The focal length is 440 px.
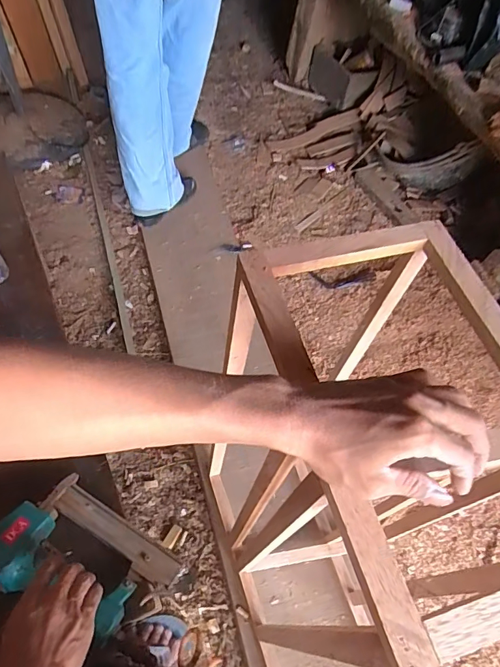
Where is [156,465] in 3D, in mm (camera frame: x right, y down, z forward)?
(-222, 317, 1004)

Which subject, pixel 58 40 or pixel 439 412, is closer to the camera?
pixel 439 412

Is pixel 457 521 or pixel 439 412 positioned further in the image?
pixel 457 521

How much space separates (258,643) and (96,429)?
763 millimetres

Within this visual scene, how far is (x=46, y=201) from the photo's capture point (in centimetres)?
143.2

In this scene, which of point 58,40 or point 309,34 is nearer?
point 58,40

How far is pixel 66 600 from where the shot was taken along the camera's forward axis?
0.412 meters

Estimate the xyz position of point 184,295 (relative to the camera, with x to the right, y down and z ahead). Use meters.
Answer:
(-0.189, -0.098, 1.264)

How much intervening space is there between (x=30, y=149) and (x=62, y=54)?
1.583 feet

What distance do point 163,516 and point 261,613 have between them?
0.288 meters

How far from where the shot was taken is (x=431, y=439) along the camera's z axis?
0.902 feet

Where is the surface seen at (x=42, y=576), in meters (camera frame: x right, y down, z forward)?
(-0.219, 0.257, 0.427)

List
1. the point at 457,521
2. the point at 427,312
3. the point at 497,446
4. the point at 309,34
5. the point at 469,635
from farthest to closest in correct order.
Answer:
the point at 309,34
the point at 427,312
the point at 457,521
the point at 497,446
the point at 469,635

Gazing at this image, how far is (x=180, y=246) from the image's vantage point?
135.5cm

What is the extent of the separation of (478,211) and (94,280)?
135.6 cm

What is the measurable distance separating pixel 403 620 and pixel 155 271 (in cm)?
117.3

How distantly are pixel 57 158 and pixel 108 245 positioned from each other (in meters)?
0.430

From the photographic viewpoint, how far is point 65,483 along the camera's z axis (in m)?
0.581

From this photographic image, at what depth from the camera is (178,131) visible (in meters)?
1.385

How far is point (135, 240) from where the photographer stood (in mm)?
1399

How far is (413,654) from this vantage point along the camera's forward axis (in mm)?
251

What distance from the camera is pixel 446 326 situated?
4.245 ft

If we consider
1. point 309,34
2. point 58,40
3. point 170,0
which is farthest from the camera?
point 309,34
